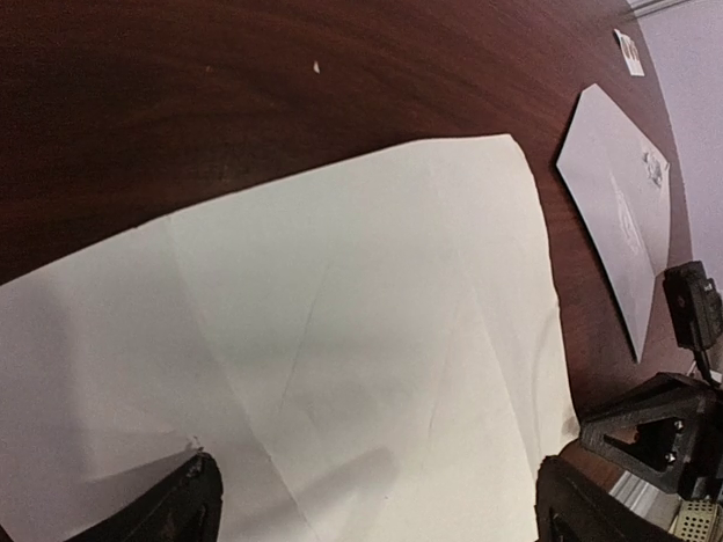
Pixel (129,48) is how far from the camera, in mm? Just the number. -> 88
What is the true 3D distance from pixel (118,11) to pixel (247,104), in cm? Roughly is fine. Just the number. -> 5
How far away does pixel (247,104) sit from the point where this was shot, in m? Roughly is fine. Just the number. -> 0.11
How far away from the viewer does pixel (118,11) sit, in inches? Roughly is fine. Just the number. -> 3
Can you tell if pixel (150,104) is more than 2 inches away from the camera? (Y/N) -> Y
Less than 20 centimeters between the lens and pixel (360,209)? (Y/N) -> Y
